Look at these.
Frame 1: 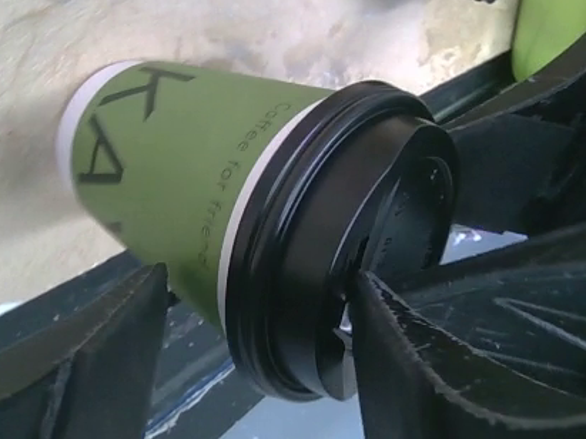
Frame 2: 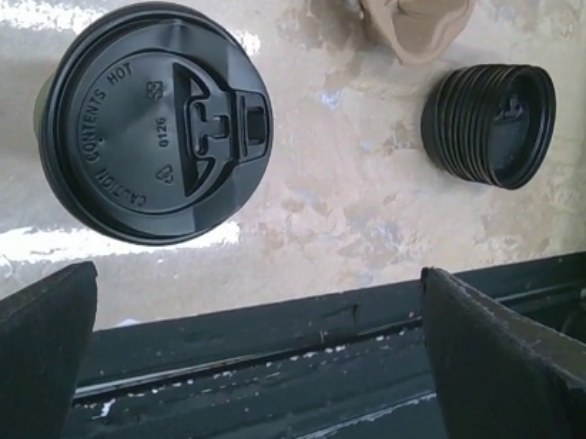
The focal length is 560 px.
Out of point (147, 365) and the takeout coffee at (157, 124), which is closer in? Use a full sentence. Between point (147, 365) and the takeout coffee at (157, 124), the one more in the foreground is the takeout coffee at (157, 124).
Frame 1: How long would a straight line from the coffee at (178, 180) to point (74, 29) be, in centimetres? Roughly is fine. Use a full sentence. Measured in 3D, the distance from the coffee at (178, 180) to point (74, 29) is 8 cm.
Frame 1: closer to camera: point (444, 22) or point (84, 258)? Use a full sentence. Looking at point (444, 22) and point (84, 258), the camera sits closer to point (84, 258).
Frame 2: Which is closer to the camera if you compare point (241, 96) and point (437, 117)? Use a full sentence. Of point (241, 96) and point (437, 117), the one in front from the camera's view is point (241, 96).
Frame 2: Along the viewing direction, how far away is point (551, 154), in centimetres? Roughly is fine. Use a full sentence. In camera coordinates, point (551, 154) has a depth of 54 cm.
